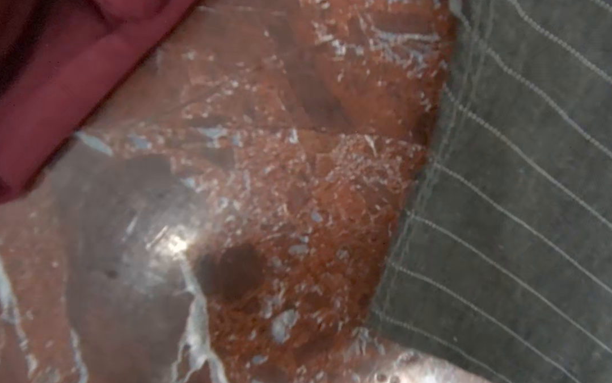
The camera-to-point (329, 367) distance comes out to 0.102 meters.
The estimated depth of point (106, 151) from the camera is 0.096 meters.
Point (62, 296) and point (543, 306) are 0.123 meters apart.
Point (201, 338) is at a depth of 0.102 meters.
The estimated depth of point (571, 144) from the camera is 0.087 meters.
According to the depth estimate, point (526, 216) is 0.091 meters from the camera.
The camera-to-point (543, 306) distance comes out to 0.095 meters.
